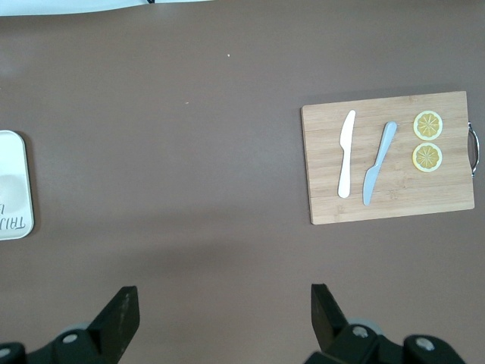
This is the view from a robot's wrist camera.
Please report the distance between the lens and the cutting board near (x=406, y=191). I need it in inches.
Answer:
roughly 22.8 in
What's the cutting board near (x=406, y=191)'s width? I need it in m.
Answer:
roughly 0.323 m
